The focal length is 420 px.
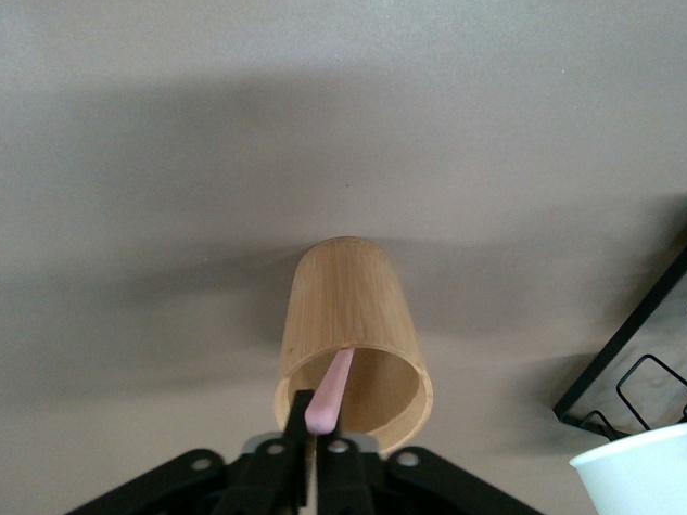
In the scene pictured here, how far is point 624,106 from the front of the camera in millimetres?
273

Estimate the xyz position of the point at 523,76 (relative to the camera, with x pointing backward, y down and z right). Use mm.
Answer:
(-264, -115, 114)

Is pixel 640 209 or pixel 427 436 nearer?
pixel 640 209

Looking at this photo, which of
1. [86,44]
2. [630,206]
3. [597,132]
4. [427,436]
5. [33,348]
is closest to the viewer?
[86,44]

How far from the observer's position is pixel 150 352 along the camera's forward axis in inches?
14.04

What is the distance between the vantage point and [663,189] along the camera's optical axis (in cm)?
29.8

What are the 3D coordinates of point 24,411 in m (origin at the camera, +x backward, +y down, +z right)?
(-0.384, 0.142, -0.293)

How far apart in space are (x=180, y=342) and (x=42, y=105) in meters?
0.20

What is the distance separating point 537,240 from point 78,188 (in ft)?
1.09

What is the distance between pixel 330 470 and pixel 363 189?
0.706 ft

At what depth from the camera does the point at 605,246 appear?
31.8 cm

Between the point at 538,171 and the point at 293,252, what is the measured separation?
0.18 meters

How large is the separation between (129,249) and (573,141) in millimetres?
326

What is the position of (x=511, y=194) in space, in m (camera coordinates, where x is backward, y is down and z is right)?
(-0.298, -0.045, 0.120)

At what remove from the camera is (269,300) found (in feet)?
1.10

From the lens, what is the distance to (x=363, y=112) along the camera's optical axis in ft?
0.89

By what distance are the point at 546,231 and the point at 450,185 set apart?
0.08m

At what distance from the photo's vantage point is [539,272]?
328 millimetres

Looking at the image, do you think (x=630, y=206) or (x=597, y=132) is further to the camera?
(x=630, y=206)

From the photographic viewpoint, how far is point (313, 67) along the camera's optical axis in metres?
0.26

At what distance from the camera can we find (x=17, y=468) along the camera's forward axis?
0.42 metres

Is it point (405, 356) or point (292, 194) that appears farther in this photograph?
point (292, 194)

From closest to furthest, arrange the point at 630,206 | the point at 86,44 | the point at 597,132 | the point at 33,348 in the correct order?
the point at 86,44
the point at 597,132
the point at 630,206
the point at 33,348
